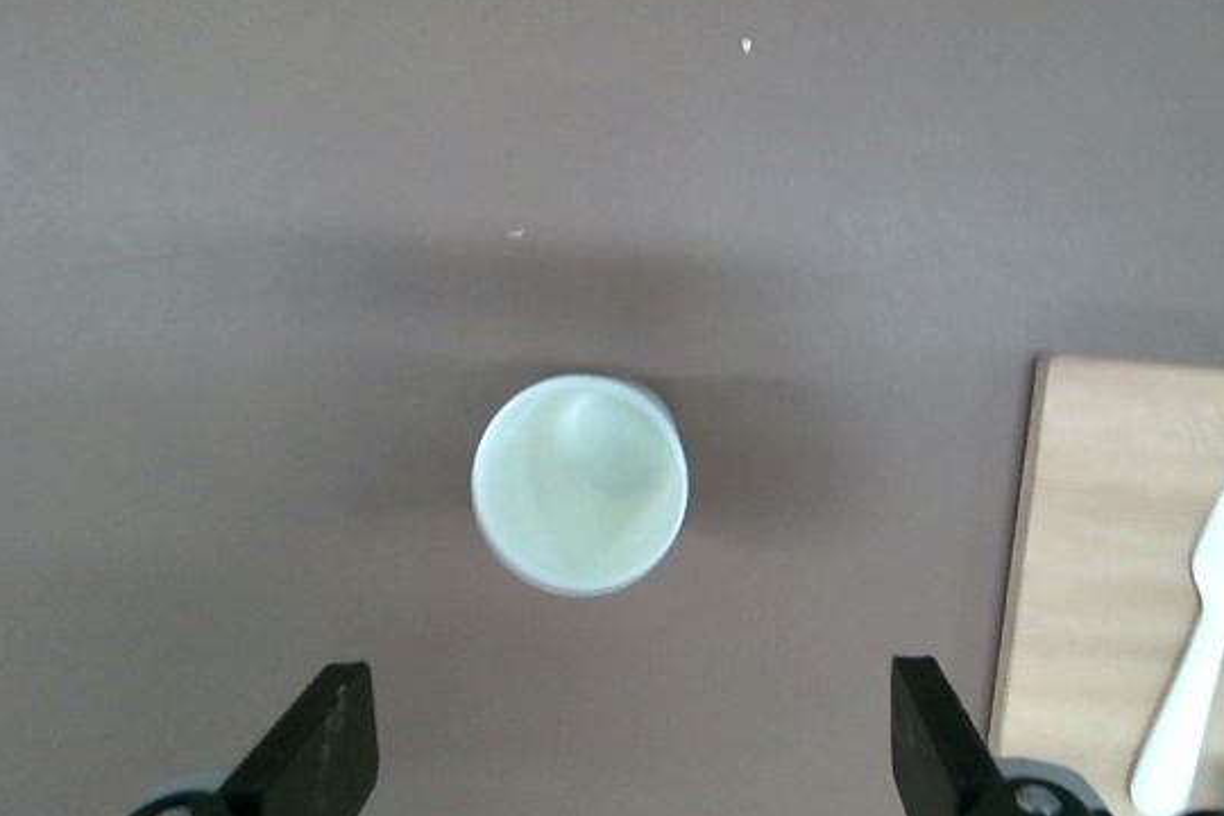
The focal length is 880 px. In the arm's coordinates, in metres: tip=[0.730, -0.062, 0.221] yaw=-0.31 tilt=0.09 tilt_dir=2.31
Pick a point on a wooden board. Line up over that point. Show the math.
Wooden board: pixel (1134, 445)
Where the gripper would land: (701, 453)
Offset right in the picture ≈ 0.179 m
Offset up in the picture ≈ 0.005 m
Picture right, in the arm's axes = (cos(yaw), sin(yaw)) = (cos(-0.31), sin(-0.31)) = (0.952, -0.305)
Picture up, in the arm's axes = (-sin(yaw), cos(yaw)) = (0.305, 0.952)
Move = offset right × picture right + offset up × picture up = 0.179 × (0.952, -0.305) + 0.005 × (0.305, 0.952) = (0.172, -0.050) m
New position = tip + move = (0.730, -0.062) + (0.172, -0.050) = (0.902, -0.112) m
Length of the move = √(0.172² + (-0.050)²) = 0.179 m
Lined up before moving (within 0.02 m)? 0.179 ≥ 0.02, so no
